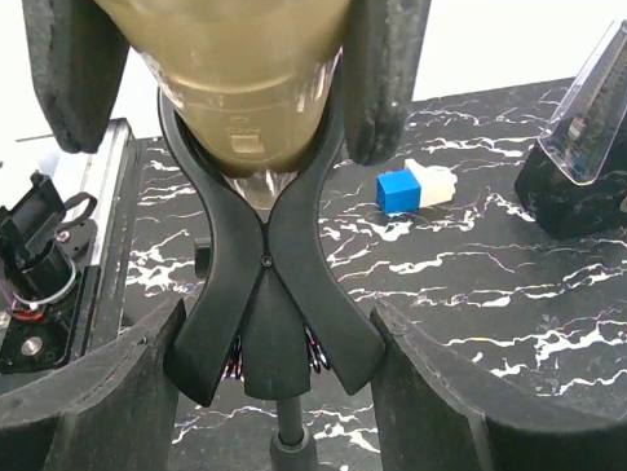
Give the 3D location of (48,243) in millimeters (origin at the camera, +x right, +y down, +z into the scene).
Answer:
(-261, 8, 483)

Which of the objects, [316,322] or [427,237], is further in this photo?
[427,237]

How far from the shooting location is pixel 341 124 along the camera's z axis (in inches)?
4.75

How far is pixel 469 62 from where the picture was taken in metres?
0.75

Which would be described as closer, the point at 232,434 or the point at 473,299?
the point at 232,434

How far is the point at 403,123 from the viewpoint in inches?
2.53

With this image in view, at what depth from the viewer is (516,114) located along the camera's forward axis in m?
0.68

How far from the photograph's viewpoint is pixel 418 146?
64.9 cm

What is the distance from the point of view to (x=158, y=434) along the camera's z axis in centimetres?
10.9

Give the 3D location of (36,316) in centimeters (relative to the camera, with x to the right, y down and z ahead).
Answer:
(-28.1, 8.2, 49.5)

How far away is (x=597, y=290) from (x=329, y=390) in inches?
10.52

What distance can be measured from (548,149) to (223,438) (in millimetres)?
414

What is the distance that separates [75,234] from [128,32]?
0.58m

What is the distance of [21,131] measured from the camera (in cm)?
72.8

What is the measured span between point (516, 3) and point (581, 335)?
467 millimetres

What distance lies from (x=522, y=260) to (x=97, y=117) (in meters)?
0.50

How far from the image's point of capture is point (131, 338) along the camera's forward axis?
0.360 ft

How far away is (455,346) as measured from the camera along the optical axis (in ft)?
1.48

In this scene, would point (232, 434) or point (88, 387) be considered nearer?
point (88, 387)

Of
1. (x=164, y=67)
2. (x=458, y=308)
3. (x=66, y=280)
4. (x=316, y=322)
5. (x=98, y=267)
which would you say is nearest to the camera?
(x=164, y=67)

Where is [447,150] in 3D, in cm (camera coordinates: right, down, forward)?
(16.5, -10.4, 63.8)

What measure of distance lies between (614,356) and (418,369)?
418mm

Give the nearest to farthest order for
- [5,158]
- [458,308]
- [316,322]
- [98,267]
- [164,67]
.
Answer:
[164,67] → [316,322] → [5,158] → [458,308] → [98,267]
